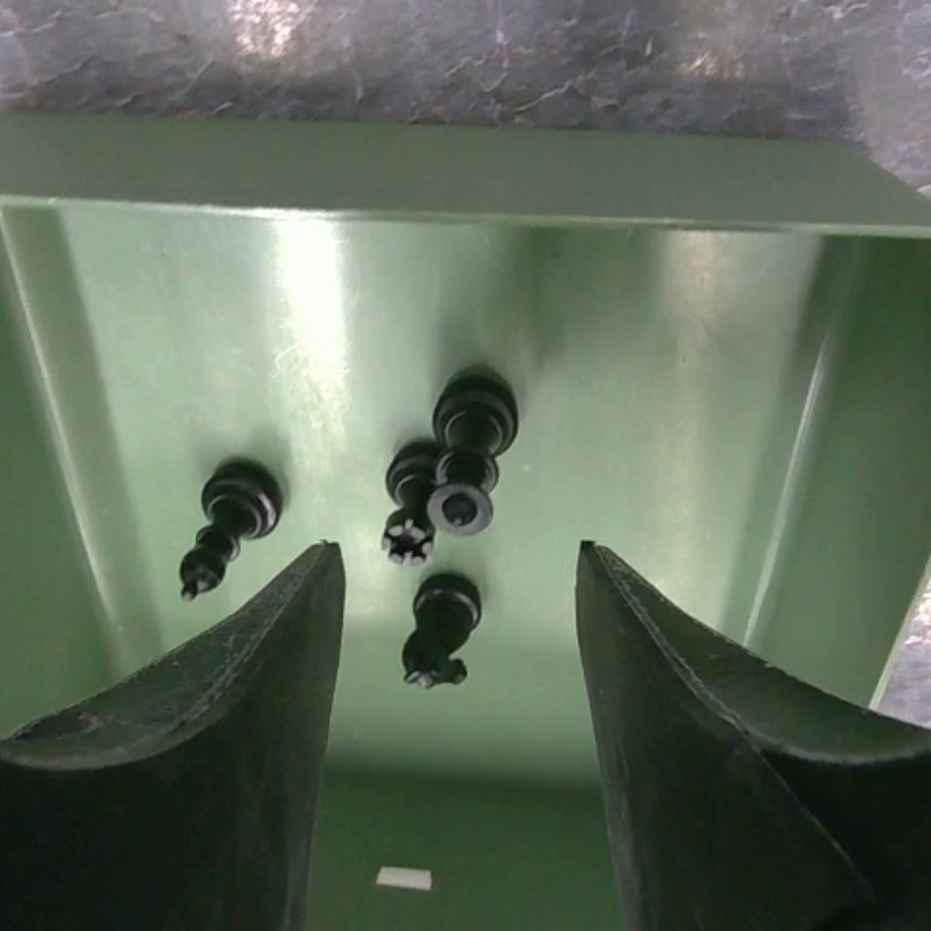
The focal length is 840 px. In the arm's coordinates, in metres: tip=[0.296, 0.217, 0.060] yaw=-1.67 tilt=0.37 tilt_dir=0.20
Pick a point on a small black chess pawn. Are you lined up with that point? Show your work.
Small black chess pawn: pixel (241, 499)
Going straight down, the gripper lands at: (464, 531)
Offset right in the image ~ -0.057 m
Offset up in the image ~ -0.016 m, after correcting for the viewing angle (in raw pixels, the point is above the landing spot)
Image right, in the arm's axes = (cos(yaw), sin(yaw)) = (cos(-1.67), sin(-1.67)) = (-0.099, -0.995)
Image up, in the arm's axes = (-sin(yaw), cos(yaw)) = (0.995, -0.099)
Move = offset right * image right + offset up * image up = -0.057 * (-0.099, -0.995) + (-0.016) * (0.995, -0.099) = (-0.010, 0.058) m
Goal = tip + move = (0.296, 0.217) + (-0.010, 0.058) = (0.286, 0.275) m
Distance to move = sqrt((-0.010)**2 + 0.058**2) = 0.059 m
Lined up (within 0.02 m)? 0.059 >= 0.02, so no
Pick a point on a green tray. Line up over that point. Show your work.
Green tray: pixel (82, 305)
Going straight down, the gripper lands at: (464, 531)
Offset right in the image ~ -0.088 m
Offset up in the image ~ 0.028 m
Image right, in the arm's axes = (cos(yaw), sin(yaw)) = (cos(-1.67), sin(-1.67)) = (-0.099, -0.995)
Image up, in the arm's axes = (-sin(yaw), cos(yaw)) = (0.995, -0.099)
Move = offset right * image right + offset up * image up = -0.088 * (-0.099, -0.995) + 0.028 * (0.995, -0.099) = (0.037, 0.085) m
Goal = tip + move = (0.296, 0.217) + (0.037, 0.085) = (0.333, 0.302) m
Distance to move = sqrt(0.037**2 + 0.085**2) = 0.093 m
Lined up already (within 0.02 m)? 0.093 >= 0.02, so no
